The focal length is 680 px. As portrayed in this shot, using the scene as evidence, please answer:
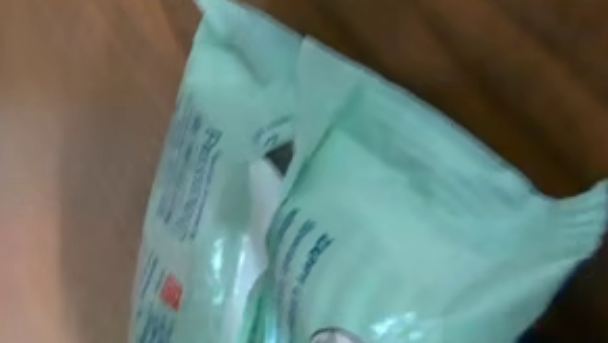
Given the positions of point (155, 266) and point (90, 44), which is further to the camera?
point (90, 44)

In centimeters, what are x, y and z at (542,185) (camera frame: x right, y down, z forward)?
(3.1, 0.2, 9.6)

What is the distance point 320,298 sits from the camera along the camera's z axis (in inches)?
3.52

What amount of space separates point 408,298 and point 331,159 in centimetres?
2.2

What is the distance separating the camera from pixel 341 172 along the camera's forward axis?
93 millimetres

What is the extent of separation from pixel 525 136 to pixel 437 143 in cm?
1.4

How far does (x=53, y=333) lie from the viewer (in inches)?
8.08

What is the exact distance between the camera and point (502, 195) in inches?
3.42

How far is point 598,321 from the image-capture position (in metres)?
0.09

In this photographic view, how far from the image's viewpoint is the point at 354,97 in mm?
97

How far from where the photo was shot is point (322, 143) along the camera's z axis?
9.6 cm

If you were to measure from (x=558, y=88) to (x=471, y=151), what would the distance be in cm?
1.5

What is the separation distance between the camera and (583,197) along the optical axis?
89mm

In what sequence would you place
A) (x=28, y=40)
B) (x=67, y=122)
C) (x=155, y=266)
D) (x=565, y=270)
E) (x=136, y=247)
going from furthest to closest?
(x=28, y=40) > (x=67, y=122) > (x=136, y=247) > (x=155, y=266) > (x=565, y=270)

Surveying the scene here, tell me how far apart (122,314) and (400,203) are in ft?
0.36

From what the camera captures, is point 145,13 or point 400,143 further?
point 145,13

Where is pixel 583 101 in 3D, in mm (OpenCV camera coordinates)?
(35, -9, 92)

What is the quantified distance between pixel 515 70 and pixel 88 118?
0.414 ft

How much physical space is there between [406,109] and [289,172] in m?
0.02

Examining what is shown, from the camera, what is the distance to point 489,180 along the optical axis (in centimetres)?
8.8

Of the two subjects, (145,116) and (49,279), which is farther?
(49,279)

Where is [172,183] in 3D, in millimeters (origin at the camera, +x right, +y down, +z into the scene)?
(-24, 2, 120)

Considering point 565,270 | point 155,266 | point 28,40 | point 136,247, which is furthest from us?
point 28,40
